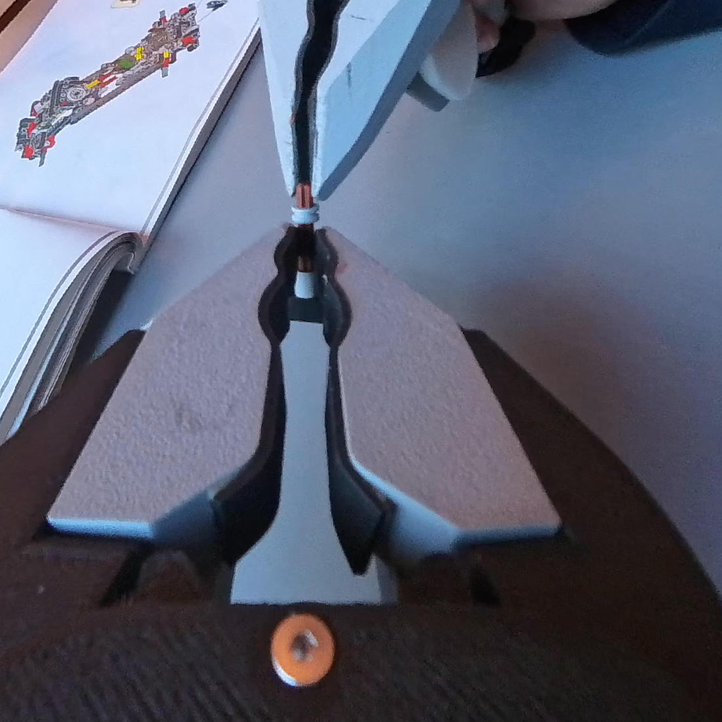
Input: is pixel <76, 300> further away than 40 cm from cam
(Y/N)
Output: N.
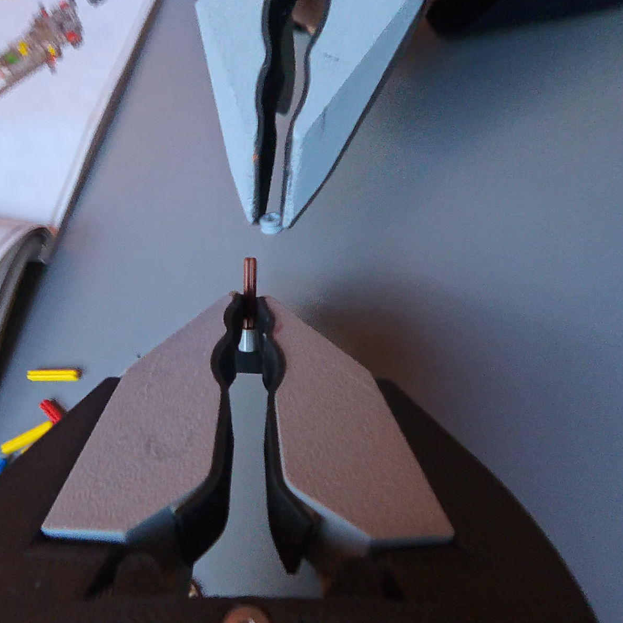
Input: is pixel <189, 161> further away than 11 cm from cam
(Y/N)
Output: Y.
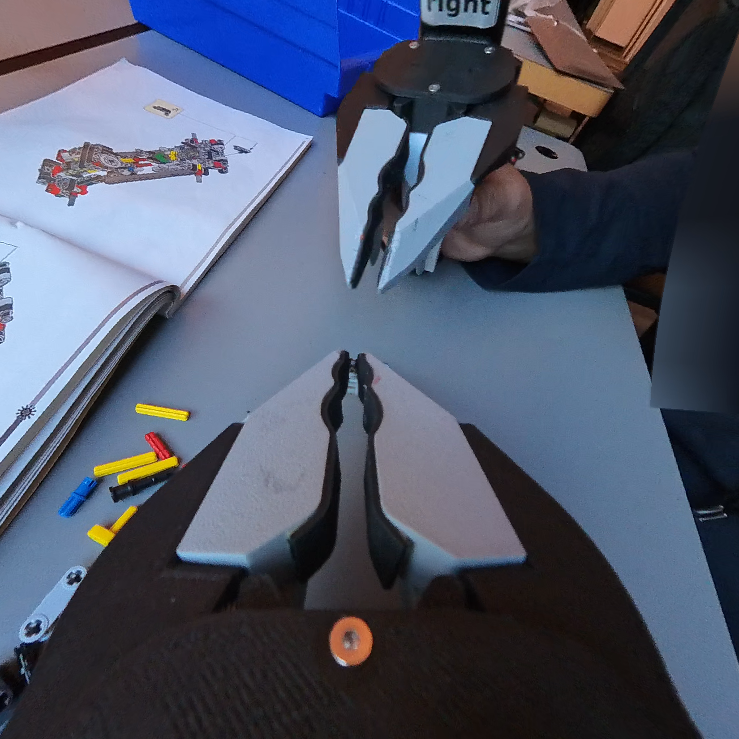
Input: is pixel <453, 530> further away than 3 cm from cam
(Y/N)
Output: Y.
